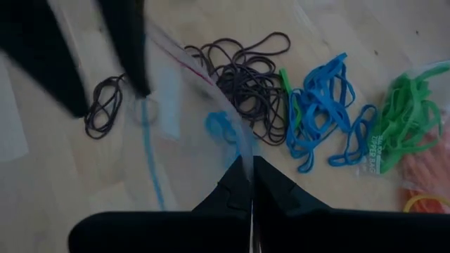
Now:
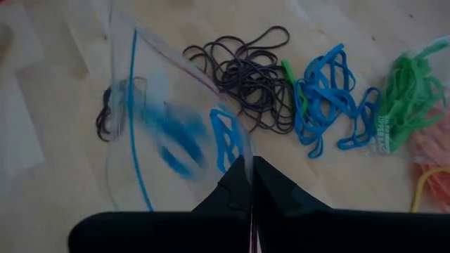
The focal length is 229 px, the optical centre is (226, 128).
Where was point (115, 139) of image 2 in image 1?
[104, 137]
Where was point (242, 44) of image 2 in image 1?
[241, 48]
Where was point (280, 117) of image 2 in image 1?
[272, 127]
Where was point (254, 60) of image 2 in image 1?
[251, 66]
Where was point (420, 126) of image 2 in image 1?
[413, 151]
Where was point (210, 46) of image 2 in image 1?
[208, 48]
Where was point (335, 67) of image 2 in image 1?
[335, 78]
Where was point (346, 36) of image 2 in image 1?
[349, 48]
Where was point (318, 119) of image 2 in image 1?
[311, 132]
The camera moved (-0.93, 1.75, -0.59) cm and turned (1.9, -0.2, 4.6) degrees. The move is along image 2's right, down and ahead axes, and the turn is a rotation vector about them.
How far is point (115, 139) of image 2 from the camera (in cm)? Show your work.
Match in image 1: (104, 137)
Lens distortion: small
Corrected for the turn = (104, 137) rotated by (-1.9, 0.2, -4.6) degrees = (106, 154)
Disparity in y = 154 - 139 = 15 px
Pixels from centre = 154 - 128 = 26 px
Depth = (focal length * move down - pixels from centre * move ahead) / disparity = (229 * 1.75 - 26 * (-0.59)) / 15 = (400.75 - (-15.34)) / 15 = 416.09 / 15 = 27.7 cm
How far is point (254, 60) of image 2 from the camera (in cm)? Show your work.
Match in image 1: (251, 66)
Lens distortion: small
Corrected for the turn = (251, 66) rotated by (-1.9, 0.2, -4.6) degrees = (247, 72)
Disparity in y = 72 - 60 = 12 px
Pixels from centre = 72 - 128 = -56 px
Depth = (focal length * move down - pixels from centre * move ahead) / disparity = (229 * 1.75 - (-56) * (-0.59)) / 12 = (400.75 - 33.04) / 12 = 367.71 / 12 = 30.6 cm
